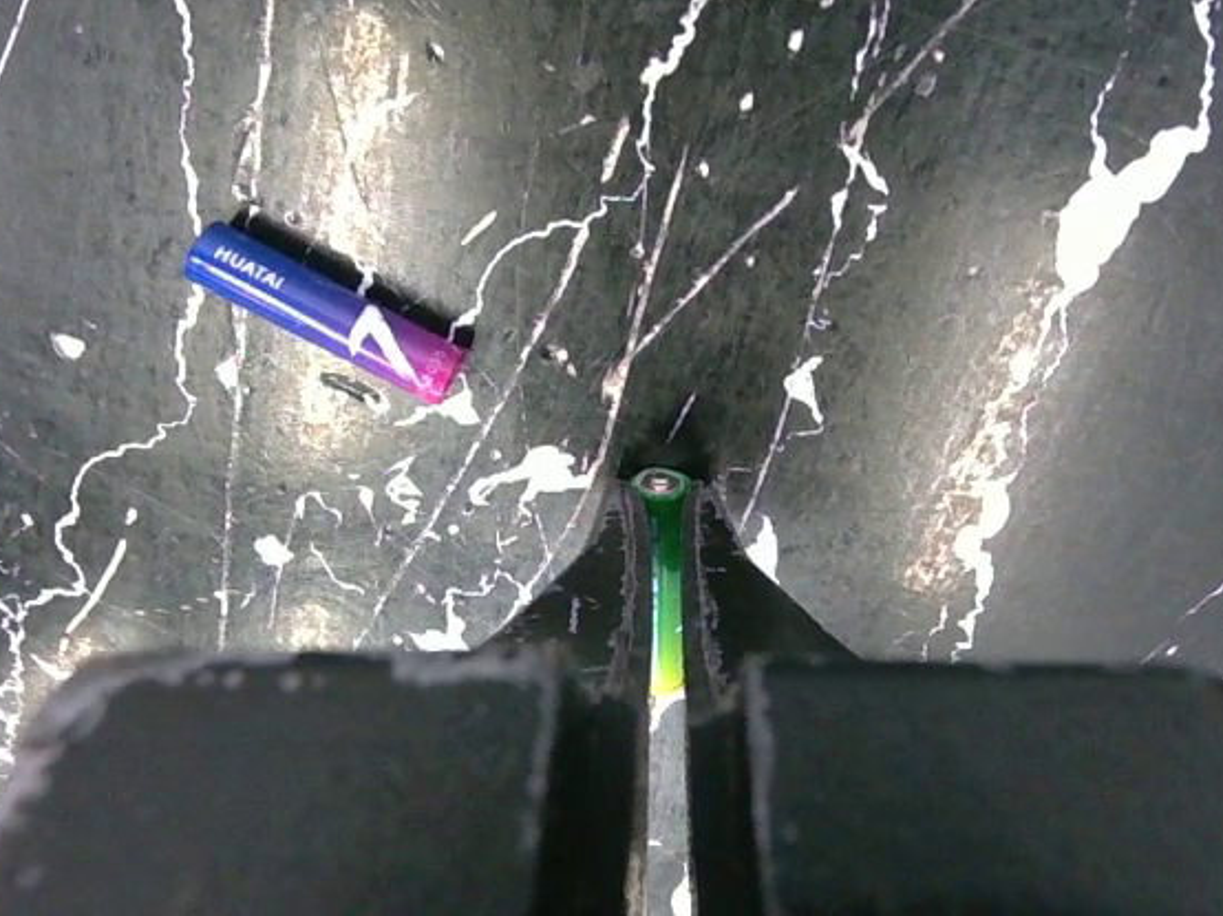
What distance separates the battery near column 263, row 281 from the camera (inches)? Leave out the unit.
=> 5
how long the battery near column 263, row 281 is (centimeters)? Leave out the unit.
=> 4
